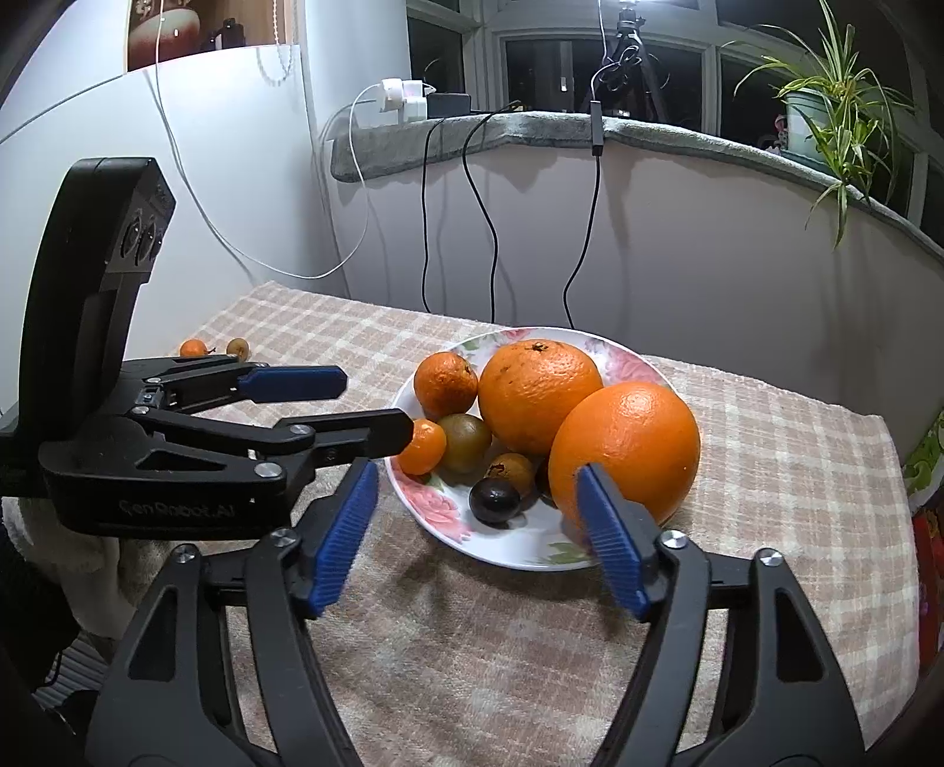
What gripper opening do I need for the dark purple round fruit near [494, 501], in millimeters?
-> 23 mm
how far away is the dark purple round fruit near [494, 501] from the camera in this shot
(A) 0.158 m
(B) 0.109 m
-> A
